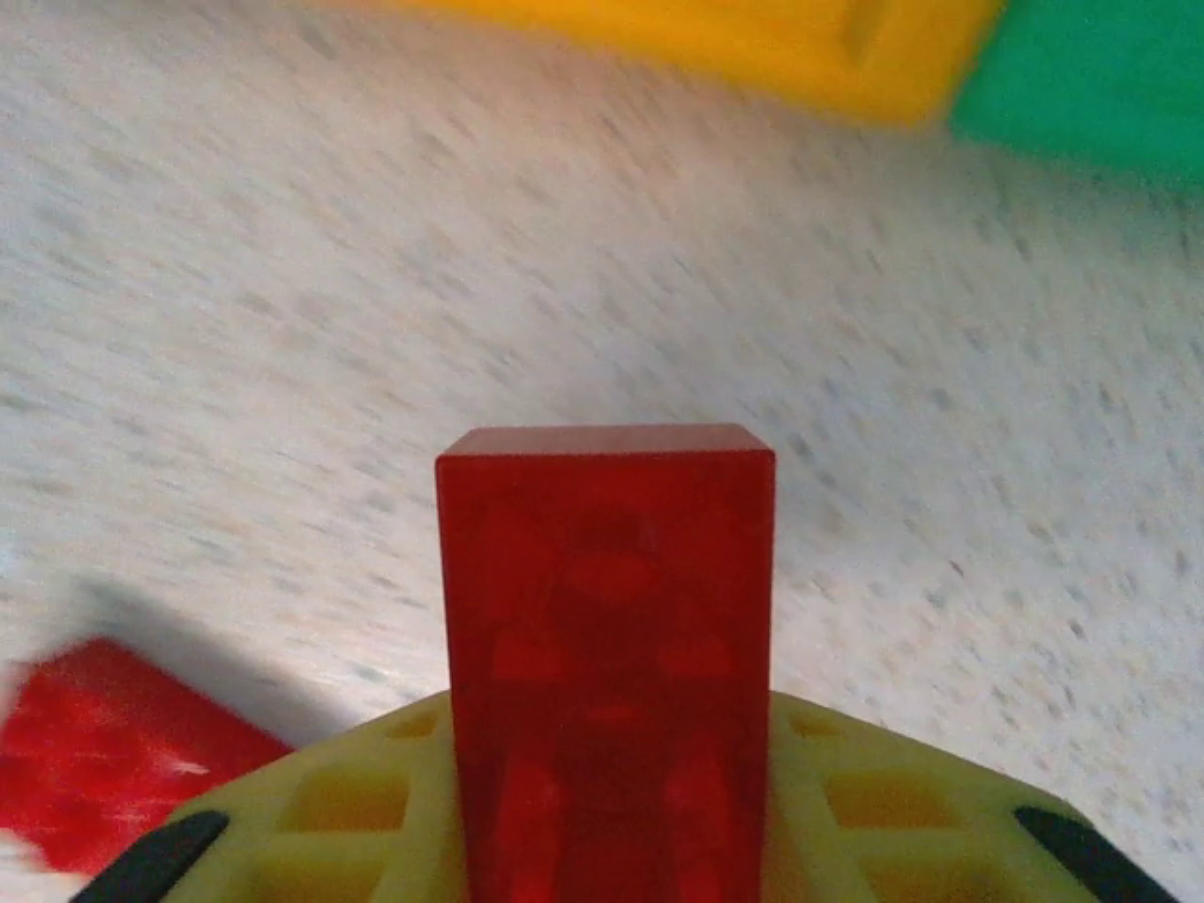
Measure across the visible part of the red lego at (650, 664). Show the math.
True size ≈ 3.1 cm
Endpoints: (450, 664), (768, 664)
Size in pixels = 768 − 450 = 318 px
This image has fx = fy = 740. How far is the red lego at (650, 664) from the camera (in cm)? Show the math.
Distance from the camera = focal length × true size ÷ size in pixels = 740 × 3.1 ÷ 318 = 7.2 cm
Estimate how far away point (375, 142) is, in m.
0.14
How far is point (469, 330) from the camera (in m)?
0.14
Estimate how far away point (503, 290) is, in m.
0.14
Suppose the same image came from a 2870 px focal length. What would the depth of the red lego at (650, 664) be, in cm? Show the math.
Distance from the camera = focal length × true size ÷ size in pixels = 2870 × 3.1 ÷ 318 = 28.0 cm
